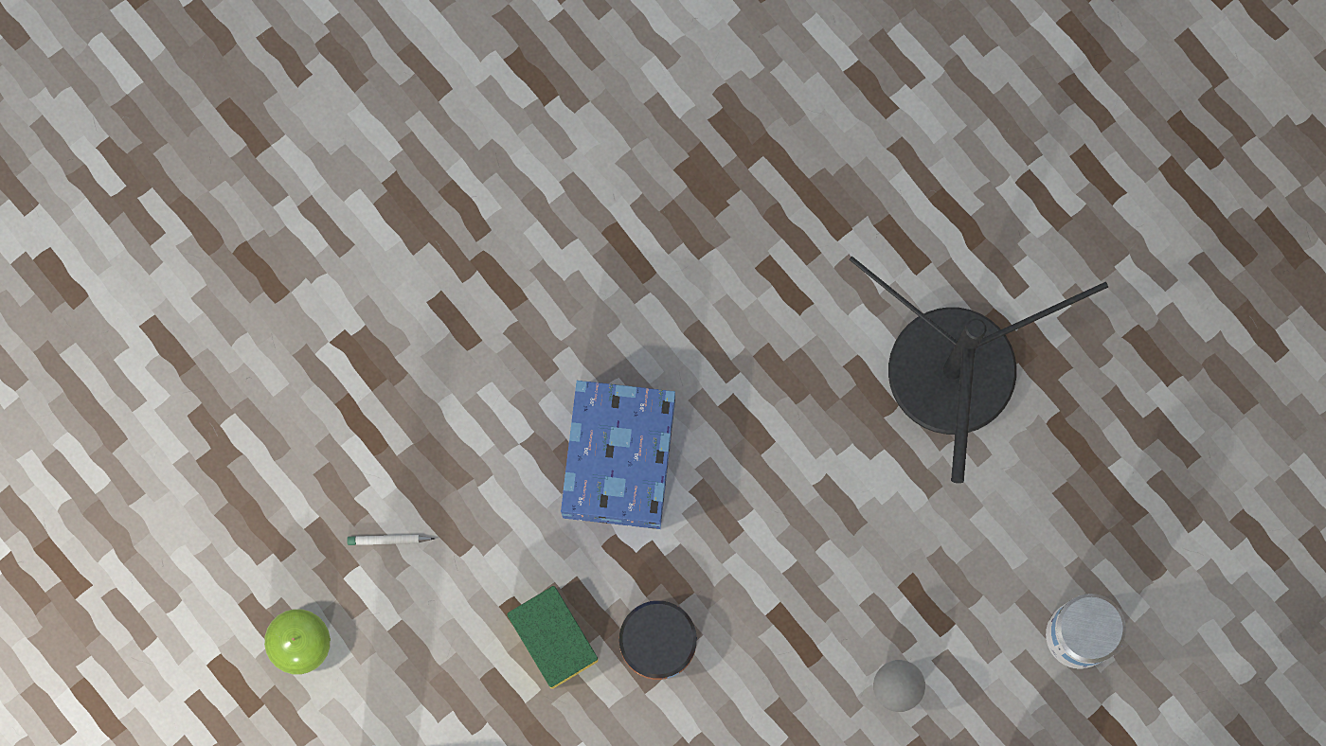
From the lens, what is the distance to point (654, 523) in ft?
11.491

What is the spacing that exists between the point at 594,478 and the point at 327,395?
32.4 centimetres

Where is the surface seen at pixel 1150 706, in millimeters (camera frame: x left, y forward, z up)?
(-535, 3520, -366)

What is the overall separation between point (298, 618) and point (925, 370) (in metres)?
0.743

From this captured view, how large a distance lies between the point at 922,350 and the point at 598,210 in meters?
0.396

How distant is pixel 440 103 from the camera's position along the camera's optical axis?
11.898ft

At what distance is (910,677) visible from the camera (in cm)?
347.2

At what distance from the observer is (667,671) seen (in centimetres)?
349.3

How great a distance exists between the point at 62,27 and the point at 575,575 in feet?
2.804

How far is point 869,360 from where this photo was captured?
11.746 ft

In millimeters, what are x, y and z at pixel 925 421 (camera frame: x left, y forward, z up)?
(-291, 3555, -54)

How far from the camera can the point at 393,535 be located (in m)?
3.545

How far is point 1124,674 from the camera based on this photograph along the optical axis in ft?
11.568

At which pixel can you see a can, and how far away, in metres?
(1085, 630), 3.423 metres

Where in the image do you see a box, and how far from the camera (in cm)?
(618,454), 349.4 cm

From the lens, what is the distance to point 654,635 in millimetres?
3499
